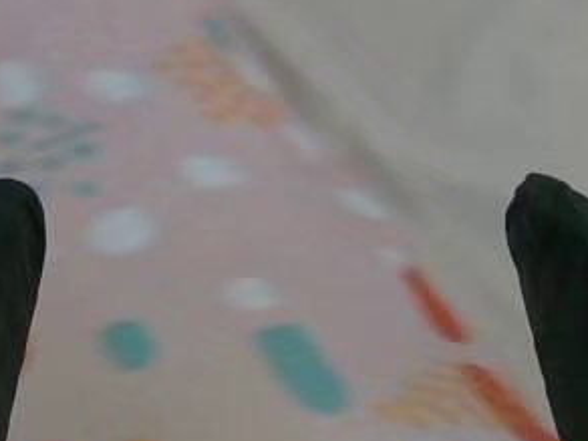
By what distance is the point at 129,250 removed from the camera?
0.223 meters

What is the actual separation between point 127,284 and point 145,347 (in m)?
0.020

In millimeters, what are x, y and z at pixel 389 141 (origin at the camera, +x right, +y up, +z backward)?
(53, 45, -467)

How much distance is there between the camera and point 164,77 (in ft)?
0.957

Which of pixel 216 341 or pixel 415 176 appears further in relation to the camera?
pixel 415 176

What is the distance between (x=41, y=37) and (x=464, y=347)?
0.593 feet

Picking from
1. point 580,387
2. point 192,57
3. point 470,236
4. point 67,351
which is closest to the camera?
point 580,387

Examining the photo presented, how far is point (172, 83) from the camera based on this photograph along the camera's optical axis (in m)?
0.290

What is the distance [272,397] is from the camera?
20.1 cm

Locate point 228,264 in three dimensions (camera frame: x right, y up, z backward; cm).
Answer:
(-1.8, -1.2, -22.9)

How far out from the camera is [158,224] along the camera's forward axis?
23.3 cm

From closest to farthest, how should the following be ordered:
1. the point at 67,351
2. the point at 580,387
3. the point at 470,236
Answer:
the point at 580,387, the point at 67,351, the point at 470,236

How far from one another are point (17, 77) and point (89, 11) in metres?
0.056

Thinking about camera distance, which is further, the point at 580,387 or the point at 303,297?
the point at 303,297

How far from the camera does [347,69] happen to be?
0.512 m

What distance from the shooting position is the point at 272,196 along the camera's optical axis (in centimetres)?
26.0

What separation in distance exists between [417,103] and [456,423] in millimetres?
303

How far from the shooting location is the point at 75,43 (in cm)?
29.3

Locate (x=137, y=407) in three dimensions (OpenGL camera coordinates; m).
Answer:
(-0.036, -0.042, -0.190)

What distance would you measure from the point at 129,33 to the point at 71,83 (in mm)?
45

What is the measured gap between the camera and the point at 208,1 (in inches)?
14.36

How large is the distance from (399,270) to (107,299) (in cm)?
9.5
